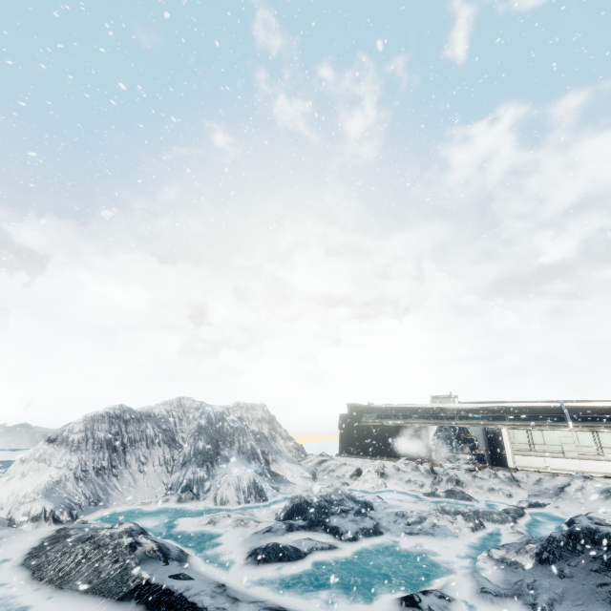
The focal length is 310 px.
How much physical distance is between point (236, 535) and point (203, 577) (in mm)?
3627

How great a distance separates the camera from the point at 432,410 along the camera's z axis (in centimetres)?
2827

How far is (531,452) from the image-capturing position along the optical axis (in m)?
21.7

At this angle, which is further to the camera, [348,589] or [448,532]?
[448,532]

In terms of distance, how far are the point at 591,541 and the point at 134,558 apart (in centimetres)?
1387

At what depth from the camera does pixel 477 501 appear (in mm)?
17453

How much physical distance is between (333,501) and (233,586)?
276 inches

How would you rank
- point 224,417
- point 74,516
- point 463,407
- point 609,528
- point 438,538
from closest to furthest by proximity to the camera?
point 609,528, point 438,538, point 74,516, point 224,417, point 463,407

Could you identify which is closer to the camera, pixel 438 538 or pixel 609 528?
pixel 609 528

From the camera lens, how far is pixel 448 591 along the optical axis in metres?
8.59

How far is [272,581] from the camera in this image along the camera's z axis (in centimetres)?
944

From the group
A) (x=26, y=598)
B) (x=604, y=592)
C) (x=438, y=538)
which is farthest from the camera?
(x=438, y=538)

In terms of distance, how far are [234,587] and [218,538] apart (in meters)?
4.20

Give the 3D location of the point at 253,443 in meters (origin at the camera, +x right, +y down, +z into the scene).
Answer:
(-3.99, 10.58, 23.42)

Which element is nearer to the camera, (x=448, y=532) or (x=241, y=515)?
(x=448, y=532)

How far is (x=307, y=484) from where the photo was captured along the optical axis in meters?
21.5

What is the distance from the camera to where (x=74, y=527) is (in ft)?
42.0

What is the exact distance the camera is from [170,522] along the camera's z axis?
46.6 ft

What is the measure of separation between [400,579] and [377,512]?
19.7 feet

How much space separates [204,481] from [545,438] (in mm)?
23198

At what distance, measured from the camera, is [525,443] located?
22.0 meters

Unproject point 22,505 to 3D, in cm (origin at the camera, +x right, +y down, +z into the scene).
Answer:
(-1262, 892, 1362)

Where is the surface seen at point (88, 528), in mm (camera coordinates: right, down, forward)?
(-8887, 9121, 12500)
